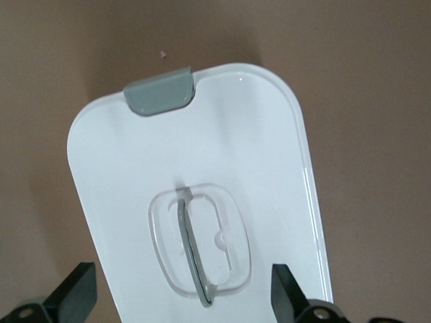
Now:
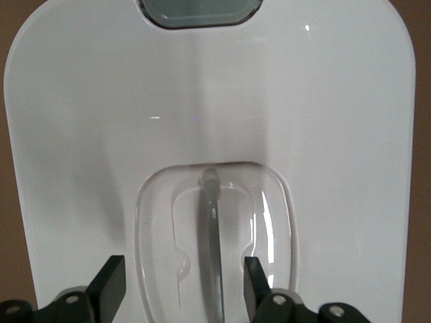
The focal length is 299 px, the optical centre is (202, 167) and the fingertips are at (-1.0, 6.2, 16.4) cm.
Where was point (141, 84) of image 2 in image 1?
[138, 148]
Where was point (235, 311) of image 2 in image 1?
[217, 271]
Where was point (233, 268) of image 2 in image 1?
[210, 247]
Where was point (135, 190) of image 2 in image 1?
[146, 207]
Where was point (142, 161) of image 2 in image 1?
[147, 190]
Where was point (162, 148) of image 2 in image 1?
[156, 182]
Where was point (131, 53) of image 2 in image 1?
[129, 132]
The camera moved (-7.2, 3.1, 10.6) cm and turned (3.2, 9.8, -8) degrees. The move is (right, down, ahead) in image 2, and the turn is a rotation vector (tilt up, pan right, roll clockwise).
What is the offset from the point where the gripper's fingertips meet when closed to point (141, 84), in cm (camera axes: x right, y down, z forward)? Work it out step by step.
Match in image 1: (138, 148)
Lens distortion: small
Corrected for the turn = (138, 148) rotated by (-3.2, -9.8, 8) degrees = (85, 151)
Shift in y = 151 - 84 = 67 px
Pixels from centre = 151 - 167 = -16 px
Depth = (focal length * move down - pixels from centre * move ahead) / shift = (299 * 3.1 - (-16) * 10.6) / 67 = (926.9 - (-169.6)) / 67 = 1096.5 / 67 = 16.4 cm
Right of the camera = (x - centre x) * depth / focal length = (141 - 202) * 16.4 / 299 = -3.3 cm
Down from the camera = (y - centre y) * depth / focal length = (84 - 167) * 16.4 / 299 = -4.6 cm
Offset = (right, down, depth) - fingertips = (-3.3, -4.6, 16.4) - (-1.0, 6.2, 16.4) = (-2.3, -10.8, 0.0) cm
Is that point where the fingertips would close? no
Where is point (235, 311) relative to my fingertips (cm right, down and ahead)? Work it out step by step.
Match in image 1: (217, 271)
Lens distortion: small
Corrected for the turn = (217, 271) rotated by (-3.2, -9.8, 8) degrees = (149, 289)
Shift in x = 149 - 235 = -86 px
Pixels from centre = 149 - 202 = -53 px
Depth = (focal length * move right - pixels from centre * move ahead) / shift = (299 * (-7.2) - (-53) * 10.6) / (-86) = (-2152.8 - (-561.8)) / (-86) = -1591 / (-86) = 18.5 cm
Right of the camera = (x - centre x) * depth / focal length = (235 - 202) * 18.5 / 299 = 2.0 cm
Down from the camera = (y - centre y) * depth / focal length = (311 - 167) * 18.5 / 299 = 8.9 cm
Offset = (right, down, depth) - fingertips = (2.0, 8.9, 18.5) - (-1.0, 6.2, 16.4) = (3.0, 2.7, 2.1) cm
Is that point where the fingertips would close? no
